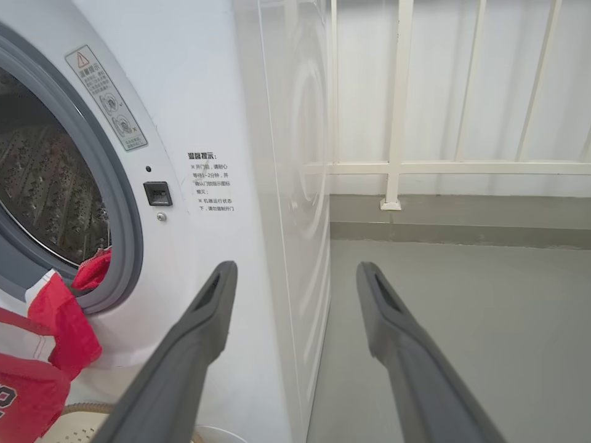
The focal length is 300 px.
true distance pixel (324,209) to pixel (570,178): 113.0 centimeters
sensor-to-low grey kerb at (508,215) distance: 108.7 centimeters
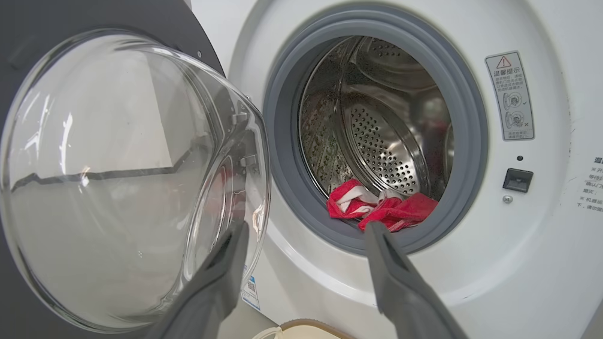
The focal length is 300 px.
true distance pixel (270,88) to the clothes at (387,209): 27.3 centimeters
sensor-to-clothes at (387,209) distance: 48.7 centimeters
